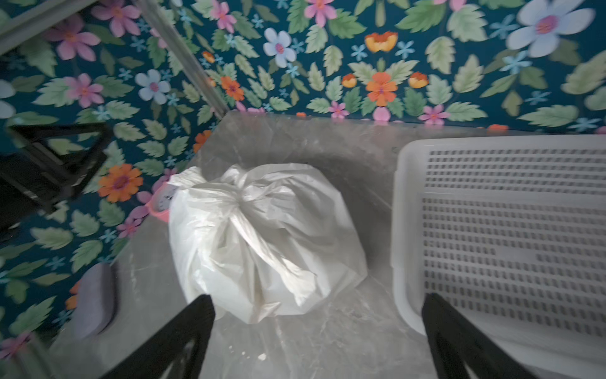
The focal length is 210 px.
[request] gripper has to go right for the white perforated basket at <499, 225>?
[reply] yes
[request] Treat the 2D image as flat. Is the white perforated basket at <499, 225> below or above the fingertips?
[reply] above
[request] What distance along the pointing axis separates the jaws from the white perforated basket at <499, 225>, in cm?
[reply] 22.1 centimetres
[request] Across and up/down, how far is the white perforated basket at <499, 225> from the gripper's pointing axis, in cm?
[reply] right by 30.1 centimetres and down by 12.3 centimetres
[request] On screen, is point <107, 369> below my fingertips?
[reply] yes
